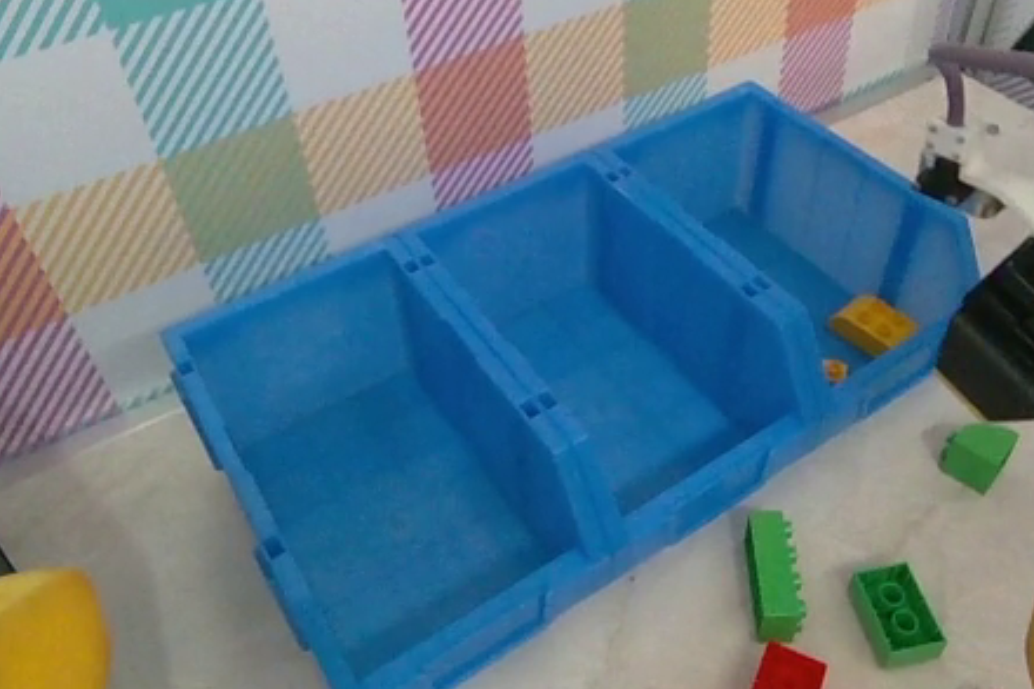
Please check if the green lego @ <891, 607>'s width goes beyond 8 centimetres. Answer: No.
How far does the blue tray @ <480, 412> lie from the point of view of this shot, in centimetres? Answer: 54 centimetres.
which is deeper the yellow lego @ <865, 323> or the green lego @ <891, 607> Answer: The yellow lego.
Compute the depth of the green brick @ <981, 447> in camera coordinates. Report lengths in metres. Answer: 0.55 metres.
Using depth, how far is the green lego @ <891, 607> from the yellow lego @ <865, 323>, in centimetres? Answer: 22 centimetres.
